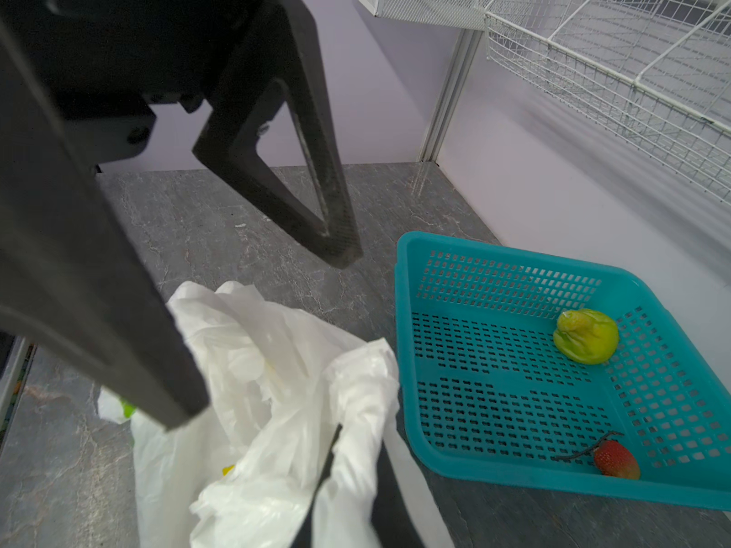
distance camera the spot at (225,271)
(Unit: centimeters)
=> ~44.5 centimeters
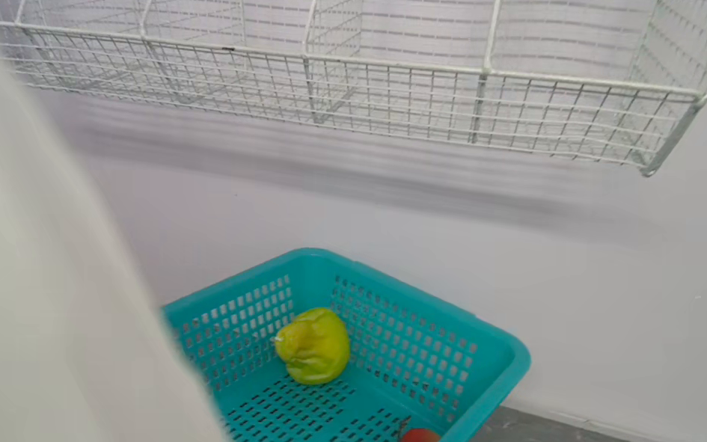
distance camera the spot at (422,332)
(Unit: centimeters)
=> ~47.8 centimeters
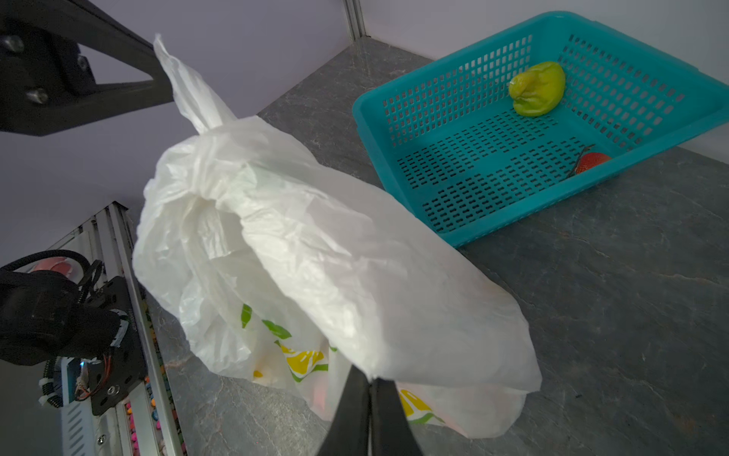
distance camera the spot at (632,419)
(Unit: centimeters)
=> ~23.2 centimeters
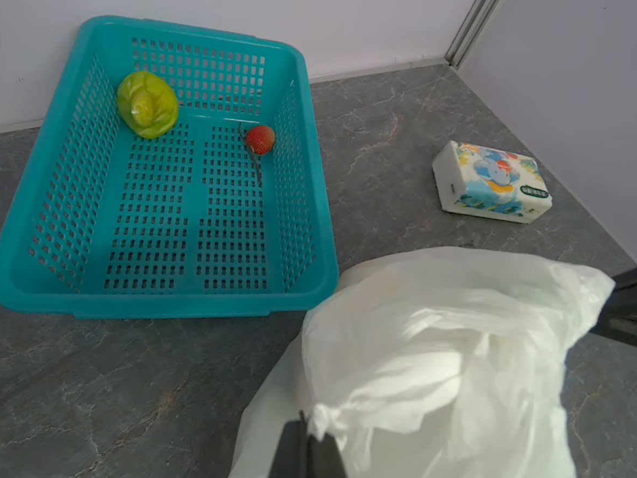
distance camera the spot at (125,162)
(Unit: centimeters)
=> ~44.4 centimeters
